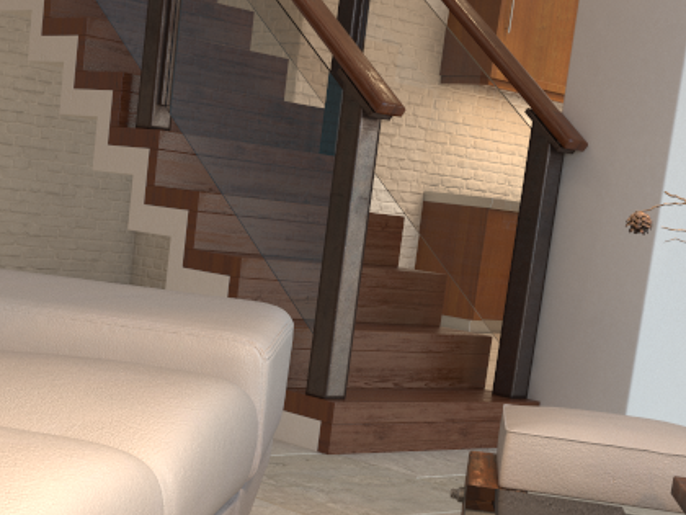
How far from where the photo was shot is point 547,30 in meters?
10.3

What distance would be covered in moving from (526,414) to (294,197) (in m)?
2.07

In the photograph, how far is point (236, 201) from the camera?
4707mm

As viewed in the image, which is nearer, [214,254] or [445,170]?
[214,254]

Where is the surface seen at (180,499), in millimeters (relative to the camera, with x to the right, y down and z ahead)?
(-215, 319, 1857)

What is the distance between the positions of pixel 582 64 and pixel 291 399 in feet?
5.04

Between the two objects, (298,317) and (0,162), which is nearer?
(298,317)

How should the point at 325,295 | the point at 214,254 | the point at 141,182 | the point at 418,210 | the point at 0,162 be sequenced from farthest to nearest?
1. the point at 0,162
2. the point at 418,210
3. the point at 141,182
4. the point at 214,254
5. the point at 325,295

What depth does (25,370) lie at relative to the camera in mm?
2111

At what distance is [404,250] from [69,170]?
2405 millimetres

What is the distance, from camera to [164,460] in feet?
6.02

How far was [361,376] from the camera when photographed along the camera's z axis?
4.68 m

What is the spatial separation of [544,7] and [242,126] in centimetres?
595

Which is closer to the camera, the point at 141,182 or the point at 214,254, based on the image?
the point at 214,254

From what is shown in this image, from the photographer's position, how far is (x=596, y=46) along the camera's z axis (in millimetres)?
4914

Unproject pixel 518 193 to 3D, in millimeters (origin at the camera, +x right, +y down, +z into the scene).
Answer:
(600, -210, 5022)

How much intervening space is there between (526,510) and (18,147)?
803 cm

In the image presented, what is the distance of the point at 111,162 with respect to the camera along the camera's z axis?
513cm

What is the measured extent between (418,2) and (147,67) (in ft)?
3.49

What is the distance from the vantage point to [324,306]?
170 inches

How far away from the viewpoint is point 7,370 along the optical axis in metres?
2.10

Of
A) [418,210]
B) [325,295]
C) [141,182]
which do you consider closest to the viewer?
[325,295]

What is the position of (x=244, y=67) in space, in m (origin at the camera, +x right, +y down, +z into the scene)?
(-0.32, -0.60, 4.72)
